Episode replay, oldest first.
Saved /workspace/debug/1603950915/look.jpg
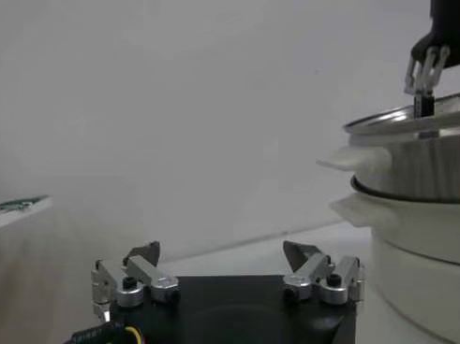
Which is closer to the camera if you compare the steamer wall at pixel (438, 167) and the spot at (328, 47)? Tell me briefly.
The steamer wall at pixel (438, 167) is the nearer one.
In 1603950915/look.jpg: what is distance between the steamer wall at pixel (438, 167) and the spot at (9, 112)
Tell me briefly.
Roughly 770 millimetres in a straight line.
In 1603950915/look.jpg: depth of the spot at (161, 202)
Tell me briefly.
It's roughly 674 millimetres from the lens.
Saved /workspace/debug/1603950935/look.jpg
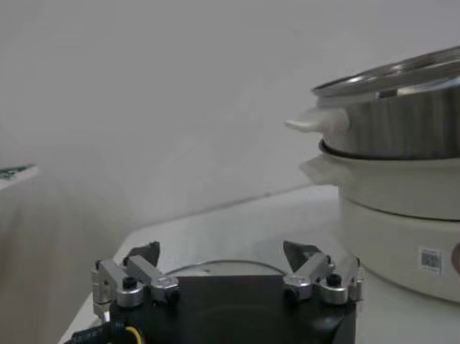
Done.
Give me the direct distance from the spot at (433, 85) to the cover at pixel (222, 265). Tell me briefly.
346 millimetres
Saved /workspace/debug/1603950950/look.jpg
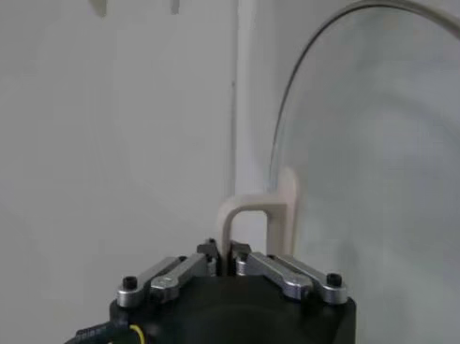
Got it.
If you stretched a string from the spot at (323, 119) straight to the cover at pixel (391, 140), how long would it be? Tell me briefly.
~81 millimetres
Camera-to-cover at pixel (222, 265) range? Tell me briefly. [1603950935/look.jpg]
Roughly 465 millimetres.
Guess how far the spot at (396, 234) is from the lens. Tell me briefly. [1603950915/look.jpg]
Somewhere near 318 millimetres.
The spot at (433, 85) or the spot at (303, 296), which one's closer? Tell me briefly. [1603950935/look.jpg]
The spot at (303, 296) is nearer.
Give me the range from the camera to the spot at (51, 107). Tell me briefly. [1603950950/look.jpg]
That's 495 millimetres.
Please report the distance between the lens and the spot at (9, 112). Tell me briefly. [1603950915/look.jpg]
It's roughly 641 millimetres from the lens.
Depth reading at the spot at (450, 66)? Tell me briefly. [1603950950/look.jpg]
Close to 164 millimetres.
